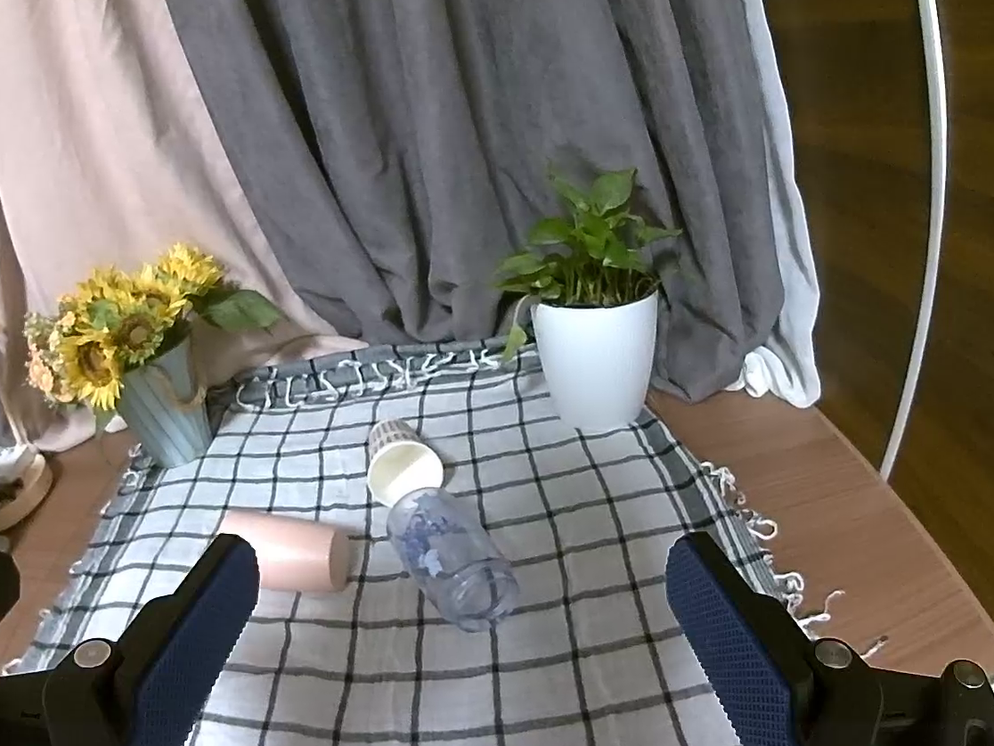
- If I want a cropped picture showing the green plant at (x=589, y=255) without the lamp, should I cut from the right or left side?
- left
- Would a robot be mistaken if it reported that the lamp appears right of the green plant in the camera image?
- yes
